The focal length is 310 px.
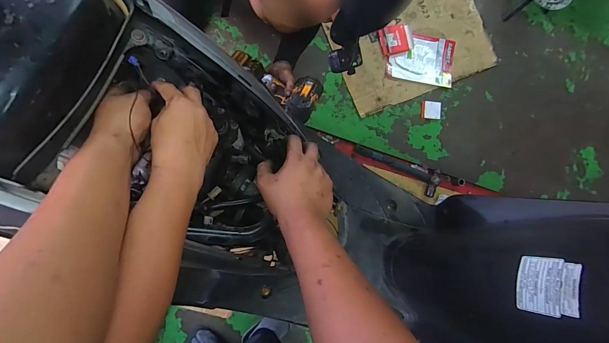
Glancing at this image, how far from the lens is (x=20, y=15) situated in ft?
0.934

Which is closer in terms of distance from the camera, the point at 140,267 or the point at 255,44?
the point at 140,267

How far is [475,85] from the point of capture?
4.092 ft

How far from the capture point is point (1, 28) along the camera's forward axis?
0.279 meters

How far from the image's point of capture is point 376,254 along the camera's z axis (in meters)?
0.764

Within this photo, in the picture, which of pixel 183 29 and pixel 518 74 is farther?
pixel 518 74

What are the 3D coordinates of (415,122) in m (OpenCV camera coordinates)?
(0.438, -0.195, 1.220)

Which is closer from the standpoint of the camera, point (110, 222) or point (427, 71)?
point (110, 222)

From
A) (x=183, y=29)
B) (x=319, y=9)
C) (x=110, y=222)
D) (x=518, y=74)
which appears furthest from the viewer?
(x=518, y=74)

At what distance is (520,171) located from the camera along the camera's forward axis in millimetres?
1338

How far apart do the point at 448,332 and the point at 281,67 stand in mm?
763

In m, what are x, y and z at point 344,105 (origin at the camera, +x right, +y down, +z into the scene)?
(0.153, -0.251, 1.172)

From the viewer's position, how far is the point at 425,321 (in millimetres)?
685

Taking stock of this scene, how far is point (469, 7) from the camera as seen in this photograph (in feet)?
4.159

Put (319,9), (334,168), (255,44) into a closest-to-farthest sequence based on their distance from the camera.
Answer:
(319,9)
(334,168)
(255,44)

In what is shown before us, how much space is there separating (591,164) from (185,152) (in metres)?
1.593

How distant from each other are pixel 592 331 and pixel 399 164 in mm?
685

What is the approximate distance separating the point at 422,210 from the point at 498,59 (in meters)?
0.861

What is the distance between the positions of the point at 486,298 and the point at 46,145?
67.5 cm

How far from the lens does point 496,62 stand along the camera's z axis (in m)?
1.258

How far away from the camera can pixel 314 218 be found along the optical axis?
1.336 feet

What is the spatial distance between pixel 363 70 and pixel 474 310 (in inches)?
35.16

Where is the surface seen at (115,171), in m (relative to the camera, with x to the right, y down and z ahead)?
(-0.188, 0.000, 0.310)
